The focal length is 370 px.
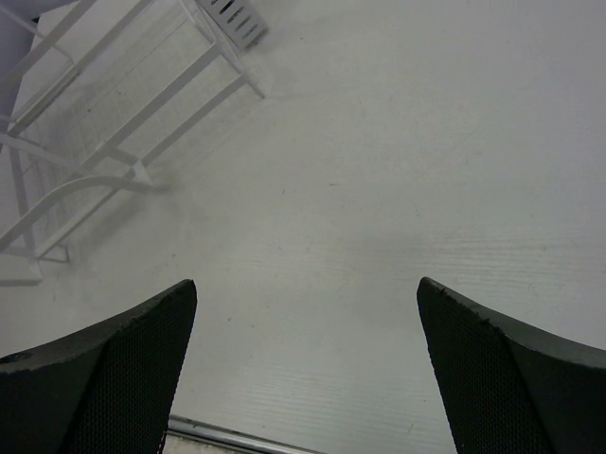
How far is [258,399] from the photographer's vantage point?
1.287ft

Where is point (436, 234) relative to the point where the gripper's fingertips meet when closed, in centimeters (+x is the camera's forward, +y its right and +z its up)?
(21.1, 12.4, 1.7)

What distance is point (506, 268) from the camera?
0.33 metres

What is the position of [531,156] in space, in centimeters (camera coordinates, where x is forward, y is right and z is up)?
(34.4, 20.6, 7.1)

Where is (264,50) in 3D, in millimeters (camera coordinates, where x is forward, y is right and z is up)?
(505, -63, 249)

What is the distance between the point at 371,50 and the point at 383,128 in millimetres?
105

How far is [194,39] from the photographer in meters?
0.57

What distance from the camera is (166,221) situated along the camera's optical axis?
0.50 m

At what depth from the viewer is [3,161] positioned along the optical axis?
0.70 metres

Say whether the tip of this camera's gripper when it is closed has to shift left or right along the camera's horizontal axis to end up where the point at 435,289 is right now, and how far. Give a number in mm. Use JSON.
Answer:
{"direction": "right", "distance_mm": 44}

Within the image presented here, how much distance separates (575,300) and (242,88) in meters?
0.45

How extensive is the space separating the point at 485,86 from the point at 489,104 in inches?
0.83

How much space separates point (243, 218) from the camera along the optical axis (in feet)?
1.49

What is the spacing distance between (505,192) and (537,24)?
0.18 metres

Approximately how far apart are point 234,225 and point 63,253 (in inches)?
12.16

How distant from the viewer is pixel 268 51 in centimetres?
50.1

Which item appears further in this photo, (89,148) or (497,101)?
(89,148)

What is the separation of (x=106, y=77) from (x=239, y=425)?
0.60 meters

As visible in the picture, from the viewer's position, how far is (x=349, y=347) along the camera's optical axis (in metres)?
0.37

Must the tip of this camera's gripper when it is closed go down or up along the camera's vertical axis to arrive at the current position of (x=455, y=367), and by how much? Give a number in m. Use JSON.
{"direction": "down", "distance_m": 0.022}

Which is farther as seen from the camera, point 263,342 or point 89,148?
point 89,148

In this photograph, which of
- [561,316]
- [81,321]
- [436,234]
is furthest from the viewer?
[81,321]

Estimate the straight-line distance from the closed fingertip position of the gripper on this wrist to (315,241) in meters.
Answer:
0.26

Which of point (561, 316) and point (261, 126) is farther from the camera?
point (261, 126)

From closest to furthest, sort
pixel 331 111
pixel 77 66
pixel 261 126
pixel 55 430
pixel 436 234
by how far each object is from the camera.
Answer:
1. pixel 55 430
2. pixel 436 234
3. pixel 331 111
4. pixel 261 126
5. pixel 77 66

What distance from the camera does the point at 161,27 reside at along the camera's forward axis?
60.4 cm

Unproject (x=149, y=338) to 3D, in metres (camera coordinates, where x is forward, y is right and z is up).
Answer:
(0.105, -0.046, -0.030)
